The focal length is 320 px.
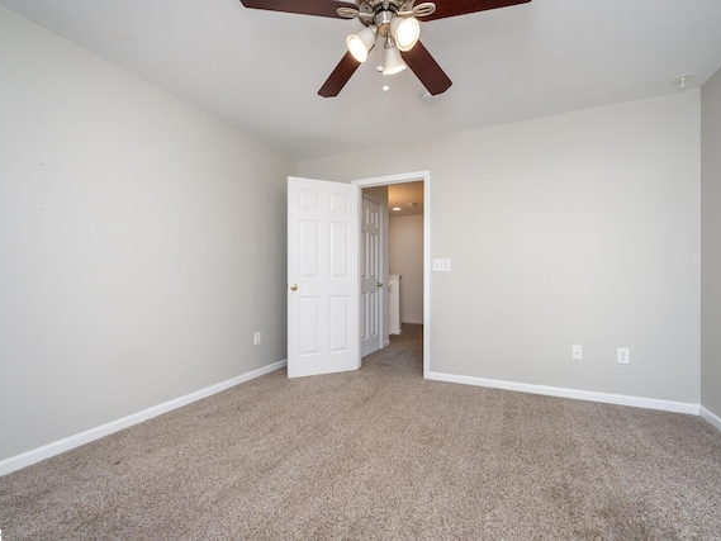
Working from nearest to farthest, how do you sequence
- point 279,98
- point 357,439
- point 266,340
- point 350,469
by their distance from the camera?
point 350,469
point 357,439
point 279,98
point 266,340

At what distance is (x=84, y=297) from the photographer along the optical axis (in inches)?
79.5

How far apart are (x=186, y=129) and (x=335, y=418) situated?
8.37ft

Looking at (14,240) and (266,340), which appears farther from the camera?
(266,340)

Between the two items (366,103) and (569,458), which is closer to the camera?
(569,458)

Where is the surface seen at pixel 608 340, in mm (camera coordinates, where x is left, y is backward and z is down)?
(-2005, -2488, 559)

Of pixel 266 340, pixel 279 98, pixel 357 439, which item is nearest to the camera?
pixel 357 439

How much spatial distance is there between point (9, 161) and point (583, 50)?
3289mm

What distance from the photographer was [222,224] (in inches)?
116

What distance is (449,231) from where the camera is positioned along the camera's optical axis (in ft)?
10.2

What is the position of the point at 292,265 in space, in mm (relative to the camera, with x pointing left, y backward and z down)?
(690, -3288, -54)

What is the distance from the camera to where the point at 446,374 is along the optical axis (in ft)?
10.1

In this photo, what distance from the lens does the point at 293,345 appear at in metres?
3.25

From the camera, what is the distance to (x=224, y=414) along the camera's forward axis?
239 cm

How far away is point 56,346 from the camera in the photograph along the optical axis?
6.21ft

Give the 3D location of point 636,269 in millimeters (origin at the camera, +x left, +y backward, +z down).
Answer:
(-2160, -2402, -11)

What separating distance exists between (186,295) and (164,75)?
1.61 m

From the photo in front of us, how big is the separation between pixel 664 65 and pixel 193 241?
3603 mm

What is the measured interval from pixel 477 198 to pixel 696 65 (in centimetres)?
160

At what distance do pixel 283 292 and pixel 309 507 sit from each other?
2557mm

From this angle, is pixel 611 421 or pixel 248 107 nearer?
pixel 611 421

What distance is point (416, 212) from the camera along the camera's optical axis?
661 centimetres

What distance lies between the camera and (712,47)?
183cm
